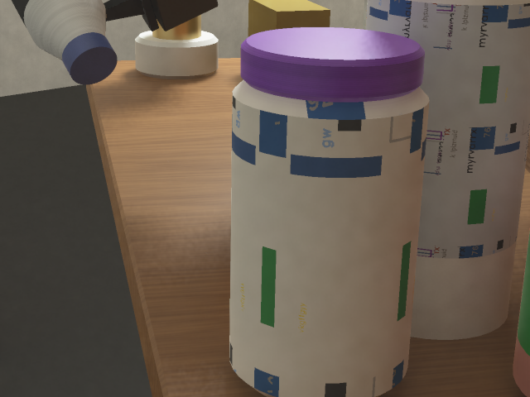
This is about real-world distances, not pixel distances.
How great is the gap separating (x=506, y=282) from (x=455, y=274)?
0.033 meters

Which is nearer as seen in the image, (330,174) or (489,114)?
(330,174)

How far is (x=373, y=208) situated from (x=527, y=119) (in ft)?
0.366

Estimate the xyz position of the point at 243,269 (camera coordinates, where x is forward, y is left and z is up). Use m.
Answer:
(0.377, 0.008, -0.027)

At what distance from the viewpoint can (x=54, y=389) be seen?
1.887 meters

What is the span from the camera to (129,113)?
802 millimetres

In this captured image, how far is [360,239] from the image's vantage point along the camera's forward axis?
356 mm

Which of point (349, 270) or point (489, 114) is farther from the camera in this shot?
point (489, 114)

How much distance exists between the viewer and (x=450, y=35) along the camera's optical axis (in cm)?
39.6

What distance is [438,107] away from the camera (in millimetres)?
407

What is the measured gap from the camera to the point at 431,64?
1.320ft

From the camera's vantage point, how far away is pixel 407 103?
352mm

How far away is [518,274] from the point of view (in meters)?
0.513

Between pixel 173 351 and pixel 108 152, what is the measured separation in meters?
0.303

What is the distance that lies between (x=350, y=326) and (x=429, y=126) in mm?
97

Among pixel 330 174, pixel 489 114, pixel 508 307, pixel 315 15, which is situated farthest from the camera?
pixel 315 15

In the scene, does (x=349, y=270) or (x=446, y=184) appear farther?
(x=446, y=184)

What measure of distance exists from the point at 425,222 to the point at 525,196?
228mm

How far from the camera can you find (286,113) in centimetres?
34.3

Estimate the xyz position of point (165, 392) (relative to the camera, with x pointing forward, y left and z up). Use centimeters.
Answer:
(39.6, 4.0, -7.9)

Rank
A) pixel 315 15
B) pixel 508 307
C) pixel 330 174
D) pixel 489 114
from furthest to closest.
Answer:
1. pixel 315 15
2. pixel 508 307
3. pixel 489 114
4. pixel 330 174

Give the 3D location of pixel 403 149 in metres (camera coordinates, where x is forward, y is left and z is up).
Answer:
(0.353, -0.050, 0.018)

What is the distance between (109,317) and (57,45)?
1.653m
